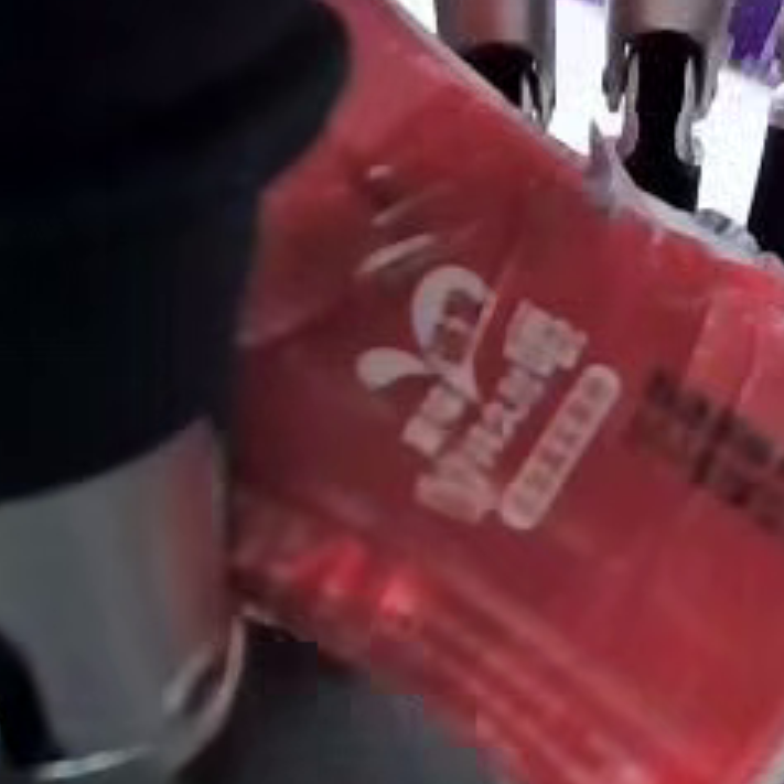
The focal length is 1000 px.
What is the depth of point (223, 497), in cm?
7.6
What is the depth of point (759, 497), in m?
0.086
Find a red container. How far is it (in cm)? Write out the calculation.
Pixel: (577, 464)
Opposite edges: (377, 674), (663, 213)
Span in the image = √((663 − 377)² + (674 − 213)²) = 543 px
Real span ≈ 4.8 cm
Distance = focal length × real span ÷ span in the image = 1000 × 4.8 ÷ 543 = 8.8 cm
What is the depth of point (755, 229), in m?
0.152
